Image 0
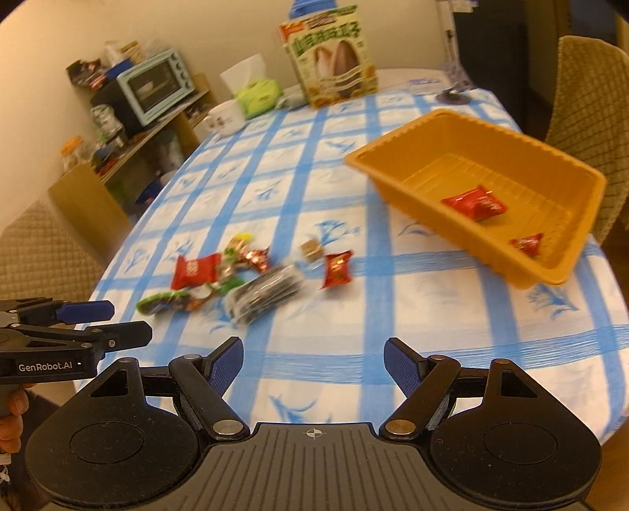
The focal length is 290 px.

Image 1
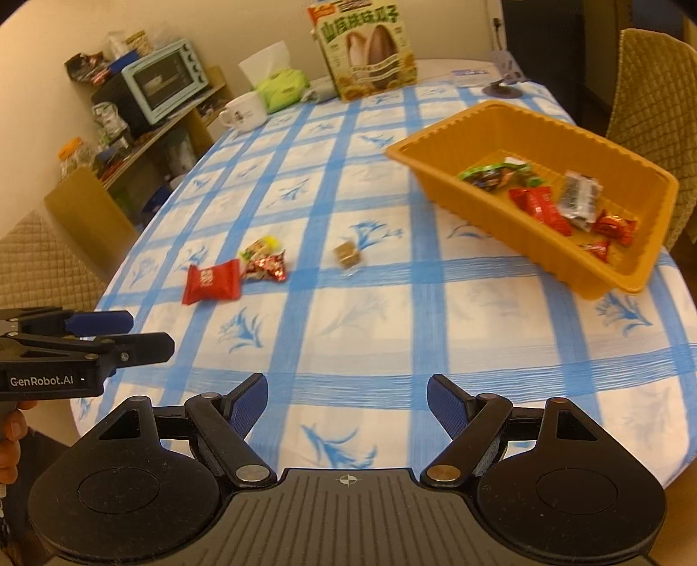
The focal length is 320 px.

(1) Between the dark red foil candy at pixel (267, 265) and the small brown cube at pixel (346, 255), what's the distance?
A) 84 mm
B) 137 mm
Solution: A
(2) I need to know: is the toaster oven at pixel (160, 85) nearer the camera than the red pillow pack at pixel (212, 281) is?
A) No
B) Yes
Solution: A
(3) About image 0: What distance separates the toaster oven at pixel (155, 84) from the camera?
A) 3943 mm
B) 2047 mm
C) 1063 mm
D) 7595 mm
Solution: C
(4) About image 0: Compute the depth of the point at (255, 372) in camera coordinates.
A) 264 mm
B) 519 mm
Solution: A
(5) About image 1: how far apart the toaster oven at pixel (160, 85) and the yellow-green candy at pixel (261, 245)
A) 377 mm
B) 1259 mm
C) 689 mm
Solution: B
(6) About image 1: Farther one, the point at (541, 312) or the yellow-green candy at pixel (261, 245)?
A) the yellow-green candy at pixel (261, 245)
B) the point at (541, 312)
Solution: A
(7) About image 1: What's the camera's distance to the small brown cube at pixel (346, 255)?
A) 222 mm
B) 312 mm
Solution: B
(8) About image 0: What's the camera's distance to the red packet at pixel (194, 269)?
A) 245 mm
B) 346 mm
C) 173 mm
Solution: B
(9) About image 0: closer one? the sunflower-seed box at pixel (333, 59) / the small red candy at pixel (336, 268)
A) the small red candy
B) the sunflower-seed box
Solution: A
